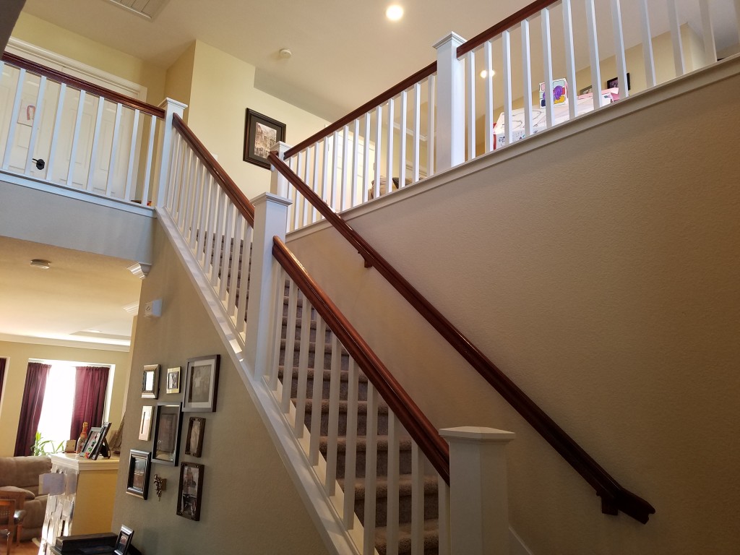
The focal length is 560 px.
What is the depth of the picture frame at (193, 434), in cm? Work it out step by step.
Endpoints: (197, 416), (192, 456)
Physical size: about 23.0 cm
Size in pixels = sqrt((197 - 192)^2 + (456 - 416)^2) = 40 px
Depth = focal length * physical size / size in pixels = 560 * 23.0 / 40 = 322.0 cm
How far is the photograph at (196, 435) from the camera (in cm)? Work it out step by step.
Endpoints: (198, 416), (192, 456)
Physical size: about 23.0 cm
Size in pixels = sqrt((198 - 192)^2 + (456 - 416)^2) = 40 px
Depth = focal length * physical size / size in pixels = 560 * 23.0 / 40 = 322.0 cm
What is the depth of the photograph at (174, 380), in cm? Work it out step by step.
Endpoints: (173, 367), (173, 393)
Physical size: about 17.1 cm
Size in pixels = 393 - 367 = 26 px
Depth = focal length * physical size / size in pixels = 560 * 17.1 / 26 = 368.3 cm
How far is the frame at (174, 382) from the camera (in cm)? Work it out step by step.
Endpoints: (173, 367), (173, 393)
Physical size: about 17.1 cm
Size in pixels = 393 - 367 = 26 px
Depth = focal length * physical size / size in pixels = 560 * 17.1 / 26 = 368.3 cm
